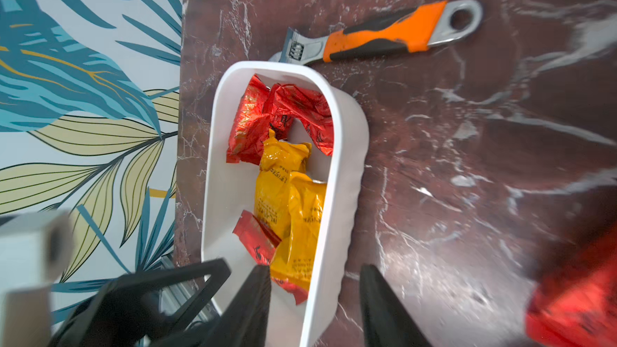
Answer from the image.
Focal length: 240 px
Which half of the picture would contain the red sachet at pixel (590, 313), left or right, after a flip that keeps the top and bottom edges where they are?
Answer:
left
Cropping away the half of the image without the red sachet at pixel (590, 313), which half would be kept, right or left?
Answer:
right
